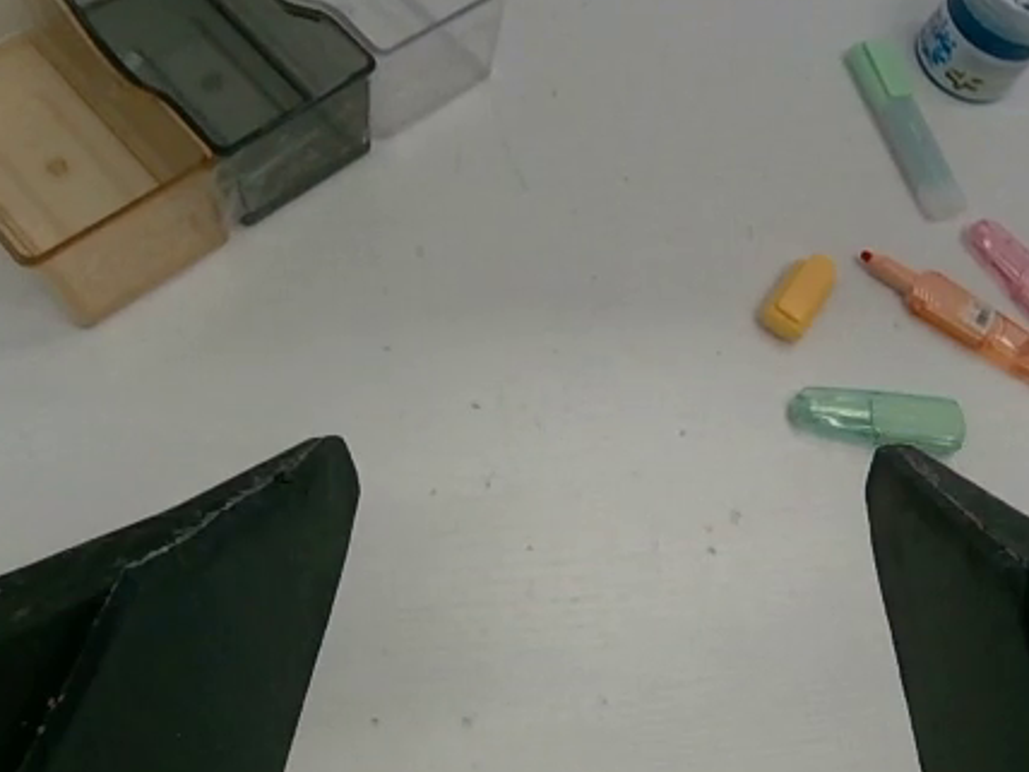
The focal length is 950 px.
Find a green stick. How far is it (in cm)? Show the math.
Location: (873, 414)
Endpoints: (786, 405), (965, 429)
Size in pixels = √((965 - 786)² + (429 - 405)²) = 181 px
True size ≈ 8.9 cm
Distance from the camera = focal length × true size / size in pixels = 950 × 8.9 / 181 = 46.7 cm
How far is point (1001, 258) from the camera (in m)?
0.507
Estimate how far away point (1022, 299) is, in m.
0.504
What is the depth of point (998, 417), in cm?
47.7
